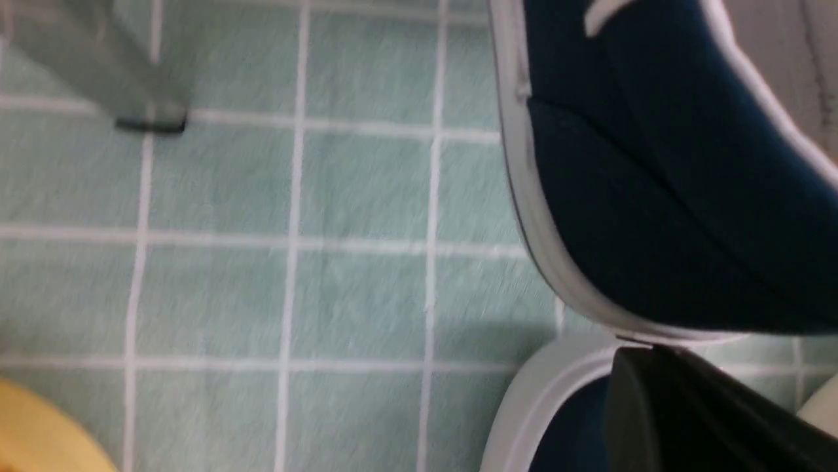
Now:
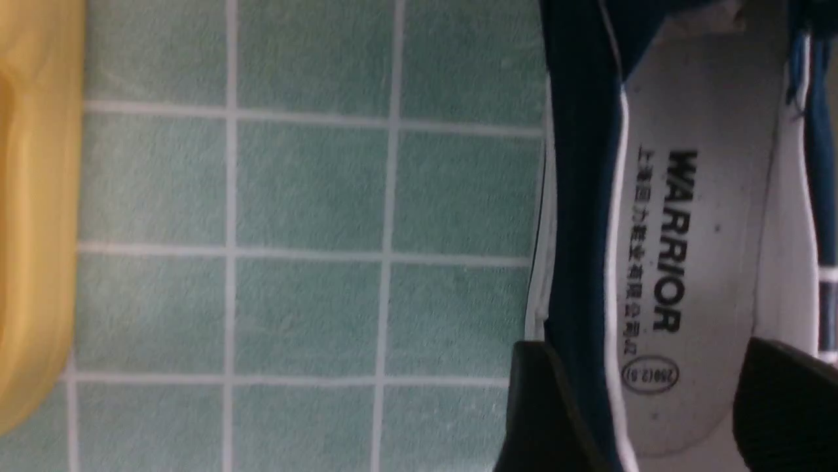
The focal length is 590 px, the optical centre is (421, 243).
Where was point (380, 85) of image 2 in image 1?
out of view
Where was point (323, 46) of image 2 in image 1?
out of view
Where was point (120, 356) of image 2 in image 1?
out of view
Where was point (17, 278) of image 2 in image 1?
out of view
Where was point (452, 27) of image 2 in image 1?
out of view
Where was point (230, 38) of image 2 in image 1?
out of view
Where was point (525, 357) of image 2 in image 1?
on the gripper
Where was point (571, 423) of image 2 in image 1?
on the gripper
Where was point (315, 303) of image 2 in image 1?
out of view
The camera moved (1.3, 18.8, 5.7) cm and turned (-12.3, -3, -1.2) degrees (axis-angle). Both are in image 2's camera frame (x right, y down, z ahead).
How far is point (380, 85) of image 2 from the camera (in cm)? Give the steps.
In image 1: out of view, so can't triangulate
Depth: about 17.6 cm
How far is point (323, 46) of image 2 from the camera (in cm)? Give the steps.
In image 1: out of view, so can't triangulate
Depth: about 17.3 cm
